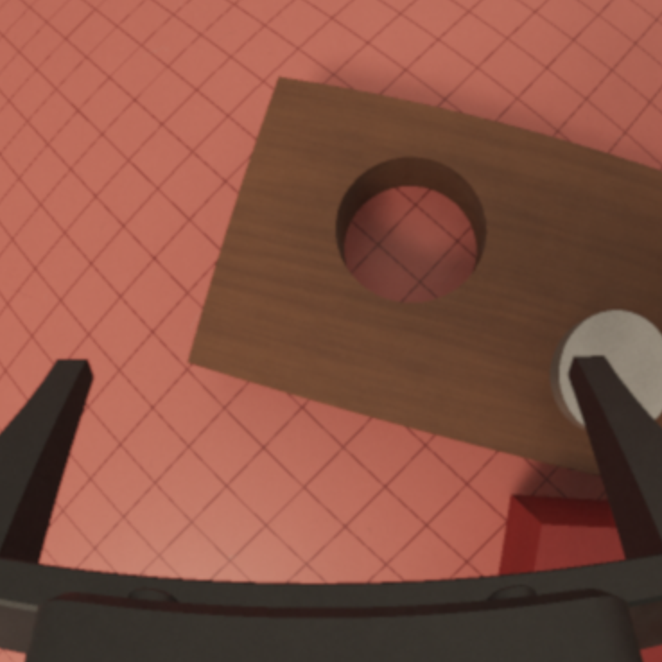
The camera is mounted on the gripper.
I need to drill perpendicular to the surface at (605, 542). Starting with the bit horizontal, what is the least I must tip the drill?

90 deg

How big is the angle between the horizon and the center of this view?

81 deg

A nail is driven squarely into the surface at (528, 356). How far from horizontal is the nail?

90 deg

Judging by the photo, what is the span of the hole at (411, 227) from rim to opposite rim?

4.5 centimeters

